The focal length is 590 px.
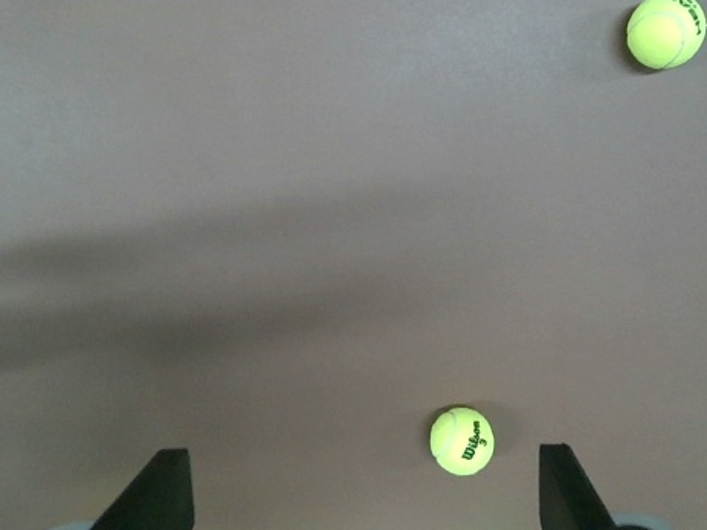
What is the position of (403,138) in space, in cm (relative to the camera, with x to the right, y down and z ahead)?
(5.1, -12.8, 59.2)

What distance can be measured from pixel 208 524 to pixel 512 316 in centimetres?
44.1

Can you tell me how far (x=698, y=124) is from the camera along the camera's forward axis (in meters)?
0.559

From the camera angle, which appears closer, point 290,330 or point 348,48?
point 348,48

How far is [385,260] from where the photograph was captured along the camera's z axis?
62.8 cm

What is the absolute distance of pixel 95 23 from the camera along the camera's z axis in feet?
1.936

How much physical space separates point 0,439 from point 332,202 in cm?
48.1

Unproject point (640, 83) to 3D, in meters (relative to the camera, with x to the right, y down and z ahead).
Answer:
(0.284, -0.180, 0.554)

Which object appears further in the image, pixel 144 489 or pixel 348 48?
pixel 348 48

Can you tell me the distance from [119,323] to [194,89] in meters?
0.269

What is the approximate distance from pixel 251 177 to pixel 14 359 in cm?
34.6

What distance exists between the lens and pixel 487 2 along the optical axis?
549mm

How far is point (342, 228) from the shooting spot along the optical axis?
2.043ft

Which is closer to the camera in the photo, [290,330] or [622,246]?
[622,246]

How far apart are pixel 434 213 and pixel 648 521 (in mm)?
453

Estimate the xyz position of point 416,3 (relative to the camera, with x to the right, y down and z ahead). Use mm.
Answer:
(60, -252, 556)

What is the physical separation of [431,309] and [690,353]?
29.2 centimetres

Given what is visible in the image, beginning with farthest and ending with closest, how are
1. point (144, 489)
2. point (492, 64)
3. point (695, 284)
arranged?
point (695, 284), point (492, 64), point (144, 489)

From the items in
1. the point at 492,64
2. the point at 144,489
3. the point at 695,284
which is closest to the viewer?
the point at 144,489

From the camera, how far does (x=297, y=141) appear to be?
23.73 inches

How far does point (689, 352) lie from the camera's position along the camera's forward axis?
0.623 metres

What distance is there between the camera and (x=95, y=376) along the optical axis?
0.695 m

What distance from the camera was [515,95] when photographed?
0.570 metres
